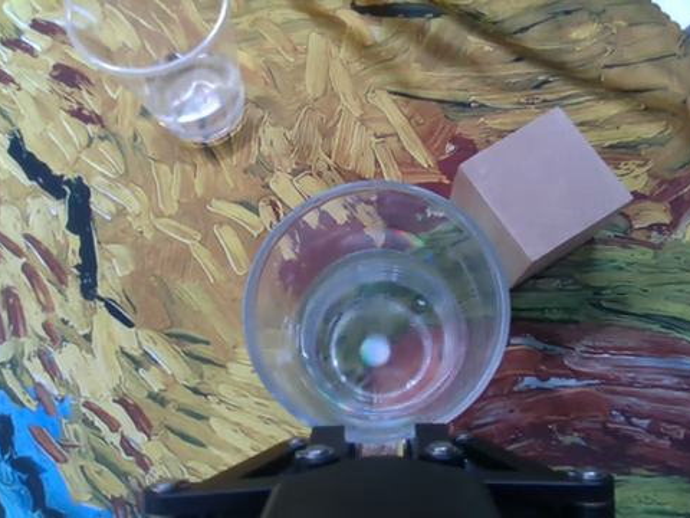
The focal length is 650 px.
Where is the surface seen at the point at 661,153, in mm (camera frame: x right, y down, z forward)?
(181, -60, 361)

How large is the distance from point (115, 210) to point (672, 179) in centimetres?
31.5

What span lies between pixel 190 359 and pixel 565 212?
0.205m

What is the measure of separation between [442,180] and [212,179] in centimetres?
13.1

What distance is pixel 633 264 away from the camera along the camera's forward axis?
1.140 feet

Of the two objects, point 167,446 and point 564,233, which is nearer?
point 564,233

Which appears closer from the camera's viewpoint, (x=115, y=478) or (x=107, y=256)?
(x=115, y=478)

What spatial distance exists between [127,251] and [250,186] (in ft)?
0.249

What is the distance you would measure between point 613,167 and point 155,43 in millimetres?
281

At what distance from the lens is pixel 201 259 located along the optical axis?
1.191 ft

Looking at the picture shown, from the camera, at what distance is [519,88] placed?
37.4cm

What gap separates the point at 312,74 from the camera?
1.282 ft

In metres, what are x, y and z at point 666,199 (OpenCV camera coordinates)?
(0.181, -0.034, 0.356)

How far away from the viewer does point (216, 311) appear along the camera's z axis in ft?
1.163

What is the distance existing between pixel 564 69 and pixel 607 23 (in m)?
0.044

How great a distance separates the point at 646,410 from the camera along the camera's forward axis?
32.6cm

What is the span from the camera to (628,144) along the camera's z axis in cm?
36.3

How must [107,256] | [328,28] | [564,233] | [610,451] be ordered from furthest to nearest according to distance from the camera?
[328,28] > [107,256] > [610,451] > [564,233]

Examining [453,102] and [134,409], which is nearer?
[134,409]

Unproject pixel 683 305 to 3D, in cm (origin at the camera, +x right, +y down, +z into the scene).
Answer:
(18.2, 2.5, 34.0)

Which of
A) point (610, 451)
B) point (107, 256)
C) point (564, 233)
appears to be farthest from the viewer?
point (107, 256)

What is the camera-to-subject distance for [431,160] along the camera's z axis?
14.63 inches

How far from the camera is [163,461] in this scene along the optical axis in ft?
1.099
